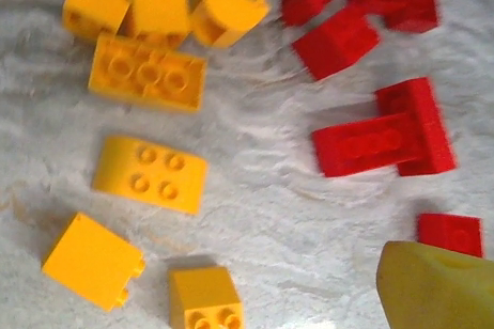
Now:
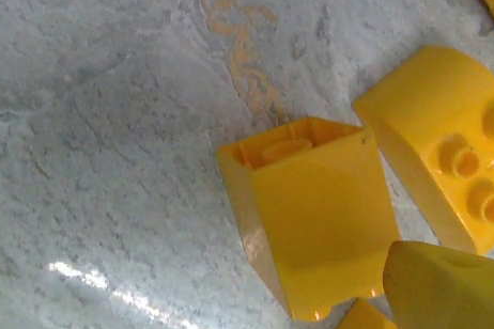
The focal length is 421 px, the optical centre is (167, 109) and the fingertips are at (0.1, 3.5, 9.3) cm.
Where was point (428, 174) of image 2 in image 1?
[135, 199]
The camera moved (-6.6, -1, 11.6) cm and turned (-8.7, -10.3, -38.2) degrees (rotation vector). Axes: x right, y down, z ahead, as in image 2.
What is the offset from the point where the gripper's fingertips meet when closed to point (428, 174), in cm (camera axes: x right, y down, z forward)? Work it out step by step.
In image 1: (135, 199)
Lens distortion: small
Corrected for the turn = (135, 199) rotated by (8.7, 10.3, 38.2) degrees = (178, 124)
Shift in x = 178 - 428 = -250 px
Pixels from centre = 178 - 167 = 11 px
Depth = (focal length * move right - pixels from centre * move ahead) / shift = (421 * (-6.6) - 11 * 11.6) / (-250) = (-2778.6 - 127.6) / (-250) = -2906.2 / (-250) = 11.6 cm
Right of the camera = (x - centre x) * depth / focal length = (428 - 167) * 11.6 / 421 = 7.2 cm
Down from the camera = (y - centre y) * depth / focal length = (174 - 109) * 11.6 / 421 = 1.8 cm
From the fingertips = (right, down, depth) - fingertips = (7.2, 1.8, 11.6) - (0.1, 3.5, 9.3) = (7.1, -1.7, 2.3) cm
Between the fingers? no
